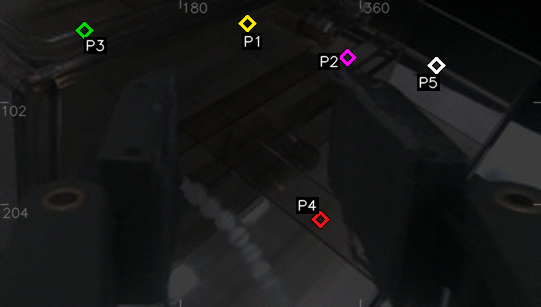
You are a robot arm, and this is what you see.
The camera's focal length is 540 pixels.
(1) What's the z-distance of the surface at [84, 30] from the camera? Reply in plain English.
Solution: The distance from the camera to the surface at [84, 30] is 10.3cm.
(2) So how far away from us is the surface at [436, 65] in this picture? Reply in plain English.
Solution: The distance from the camera to the surface at [436, 65] is 28.0cm.
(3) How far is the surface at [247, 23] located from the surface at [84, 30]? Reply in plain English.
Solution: The Euclidean distance from the surface at [247, 23] to the surface at [84, 30] measures 4.9cm.
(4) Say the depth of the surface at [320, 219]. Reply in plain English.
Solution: Measured from the camera, the surface at [320, 219] is 23.1cm away.
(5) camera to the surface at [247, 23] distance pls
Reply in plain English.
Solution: The camera depth at the surface at [247, 23] is 13.9cm.
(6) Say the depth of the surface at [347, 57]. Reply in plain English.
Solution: The range from the camera to the surface at [347, 57] is 22.7cm.
